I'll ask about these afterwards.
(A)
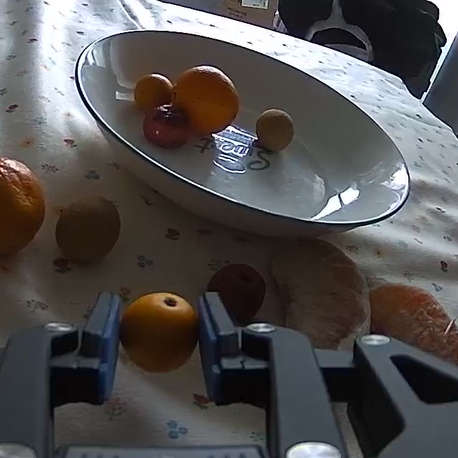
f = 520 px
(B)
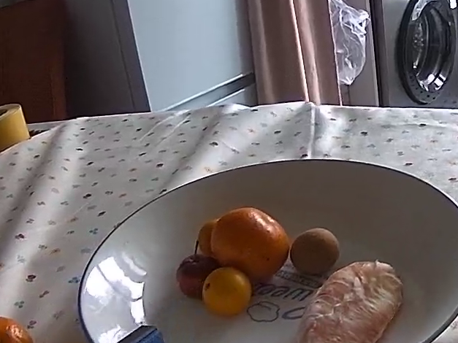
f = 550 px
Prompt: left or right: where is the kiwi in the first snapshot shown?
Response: left

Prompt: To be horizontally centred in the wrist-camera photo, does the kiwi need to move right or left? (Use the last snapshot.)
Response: left

